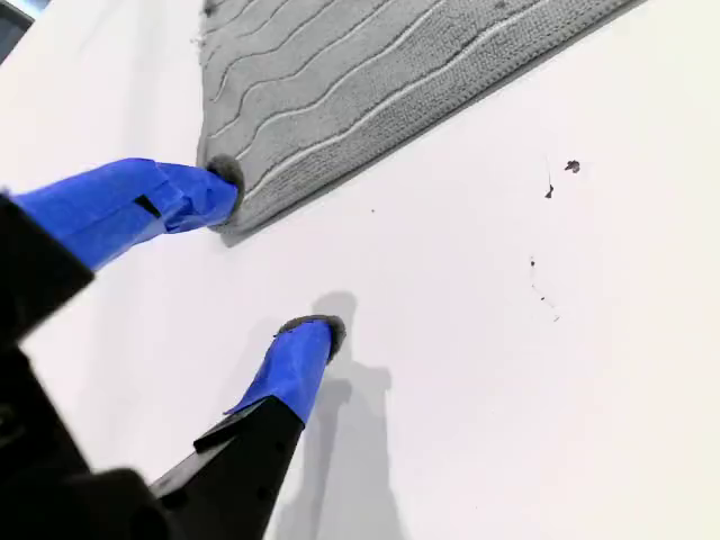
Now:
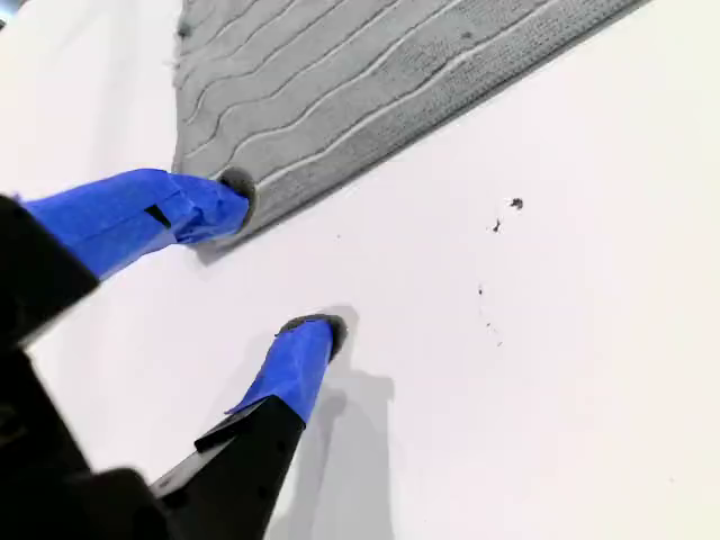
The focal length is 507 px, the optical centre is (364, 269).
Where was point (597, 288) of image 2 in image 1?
[678, 260]
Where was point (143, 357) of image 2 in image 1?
[165, 346]
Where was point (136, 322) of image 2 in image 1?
[157, 309]
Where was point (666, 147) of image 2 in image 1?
out of view
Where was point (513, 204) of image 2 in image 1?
[568, 167]
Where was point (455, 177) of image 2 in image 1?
[498, 138]
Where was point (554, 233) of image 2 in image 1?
[621, 197]
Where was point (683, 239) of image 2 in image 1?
out of view
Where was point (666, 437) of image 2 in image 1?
out of view
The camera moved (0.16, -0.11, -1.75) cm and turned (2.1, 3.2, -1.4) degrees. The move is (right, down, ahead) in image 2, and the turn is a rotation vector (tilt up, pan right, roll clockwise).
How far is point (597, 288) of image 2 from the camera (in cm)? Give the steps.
Same point in image 1: (678, 260)
Lens distortion: small
With the camera's turn undone = (678, 260) rotated by (-2.1, -3.2, 1.4) degrees = (640, 286)
Disparity in x = 640 - 597 = 43 px
Pixels from centre = 640 - 364 = 276 px
Depth = (focal length × move right - pixels from centre × move ahead) / disparity = (507 × 0.16 - 276 × (-1.75)) / 43 = (81.12 - (-483)) / 43 = 564.12 / 43 = 13.1 cm
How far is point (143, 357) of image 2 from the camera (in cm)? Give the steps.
Same point in image 1: (165, 346)
Lens distortion: small
With the camera's turn undone = (165, 346) rotated by (-2.1, -3.2, 1.4) degrees = (128, 362)
Disparity in x = 128 - 143 = -15 px
Pixels from centre = 128 - 364 = -236 px
Depth = (focal length × move right - pixels from centre × move ahead) / disparity = (507 × 0.16 - (-236) × (-1.75)) / (-15) = (81.12 - 413) / (-15) = -331.88 / (-15) = 22.1 cm
